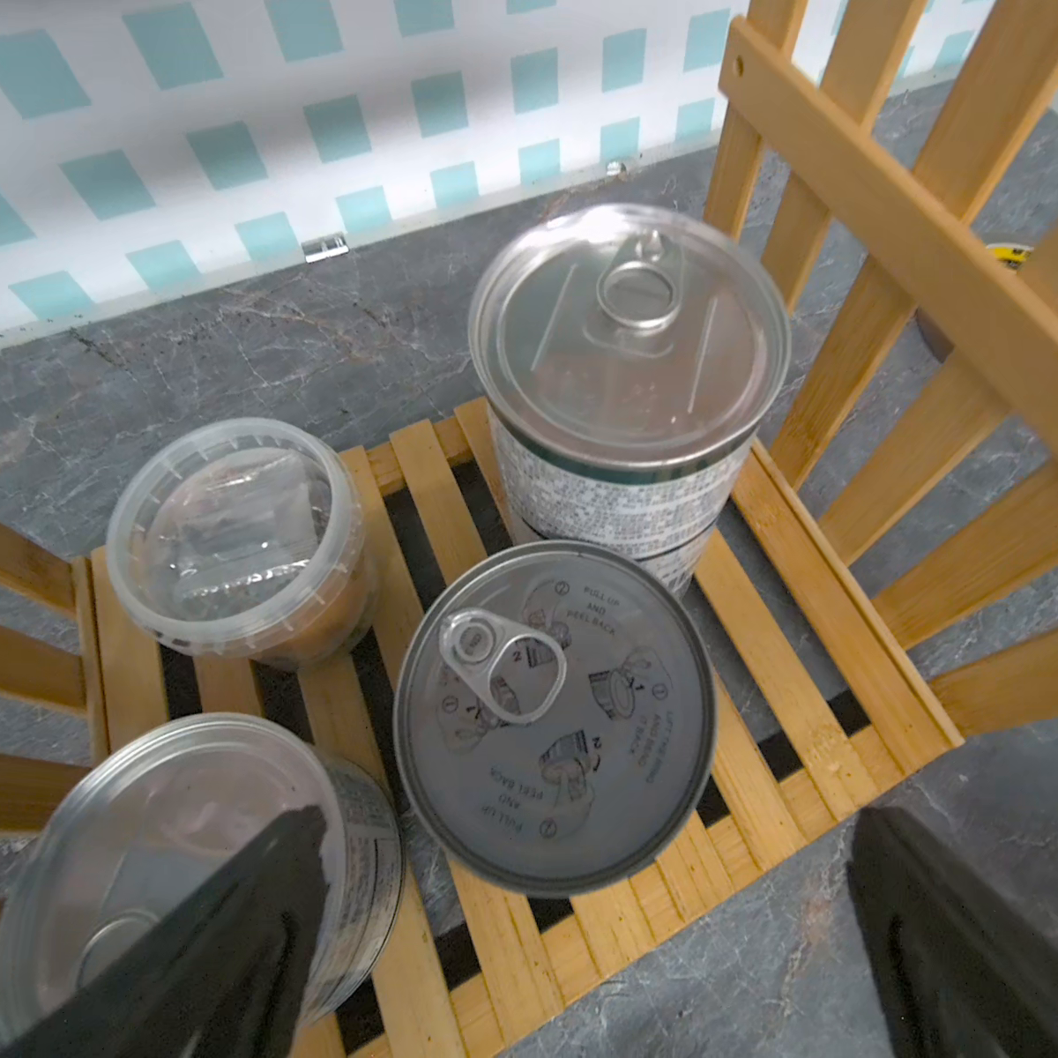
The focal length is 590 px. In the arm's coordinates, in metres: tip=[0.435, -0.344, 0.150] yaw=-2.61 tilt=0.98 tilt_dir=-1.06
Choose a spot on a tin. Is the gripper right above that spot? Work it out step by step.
Tin: at (557, 707)
Going straight down, the gripper lands at: (577, 851)
Offset right in the image: about -0.004 m
Offset up in the image: about 0.028 m
Image right, in the arm's axes = (cos(yaw), sin(yaw)) = (cos(-2.61), sin(-2.61)) = (-0.862, -0.507)
Image up, in the arm's axes = (-sin(yaw), cos(yaw)) = (0.507, -0.862)
Move = offset right * image right + offset up * image up = -0.004 * (-0.862, -0.507) + 0.028 * (0.507, -0.862) = (0.018, -0.022) m
Target = tip + move = (0.435, -0.344) + (0.018, -0.022) = (0.453, -0.366) m
Distance to move = sqrt(0.018^2 + (-0.022)^2) = 0.028 m
Lined up (within 0.02 m)? 0.028 >= 0.02, so no
